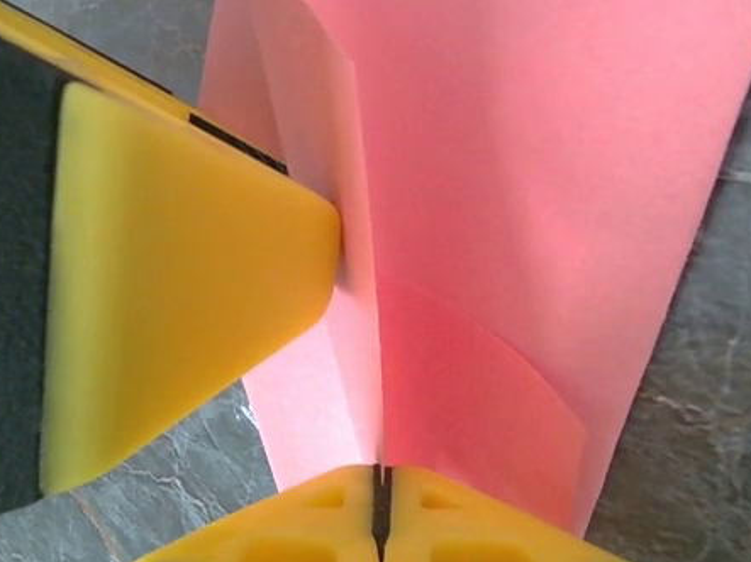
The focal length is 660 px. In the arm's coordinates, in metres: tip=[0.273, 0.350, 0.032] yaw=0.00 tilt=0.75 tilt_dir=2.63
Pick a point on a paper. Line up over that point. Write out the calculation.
Paper: pixel (550, 104)
Going straight down, the gripper lands at: (438, 471)
Gap right in the picture ≈ 0.017 m
Gap up in the picture ≈ 0.055 m
Picture right, in the arm's axes = (cos(yaw), sin(yaw)) = (cos(0.00), sin(0.00)) = (1.000, 0.000)
Picture up, in the arm's axes = (-sin(yaw), cos(yaw)) = (0.000, 1.000)
Move = gap right × picture right + gap up × picture up = 0.017 × (1.000, 0.000) + 0.055 × (0.000, 1.000) = (0.017, 0.055) m
Target = tip + move = (0.273, 0.350) + (0.017, 0.055) = (0.290, 0.405) m
Length of the move = √(0.017² + 0.055²) = 0.058 m
Lined up before the move (within 0.02 m)? 0.058 ≥ 0.02, so no
